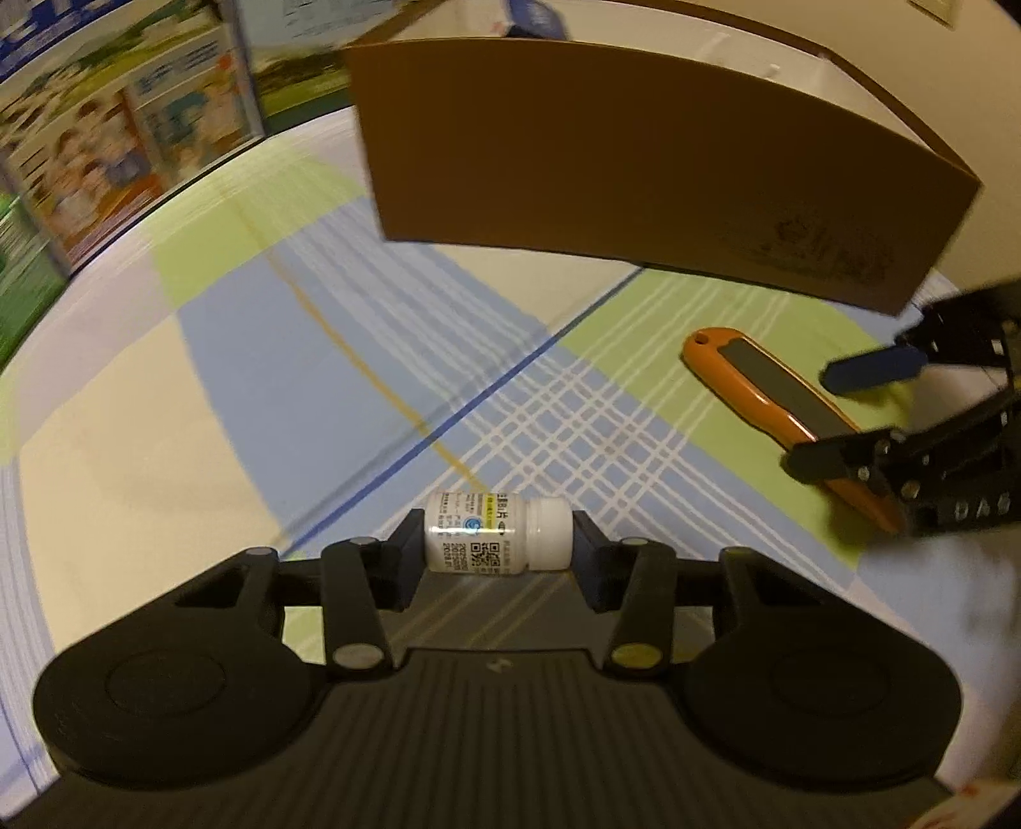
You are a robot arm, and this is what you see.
Is the small white bottle at (484,534)'s width under 1 centimetre? Yes or no?
no
Which of these two is further from the camera: the small white bottle at (484,534), the brown box at (682,136)?
The brown box is deeper.
What's the straight distance from the small white bottle at (484,534) over to the brown box at (682,136) in cm?
18.1 centimetres or so.
Length of the small white bottle at (484,534) (longest side) in cm?
Around 4.2 centimetres long.
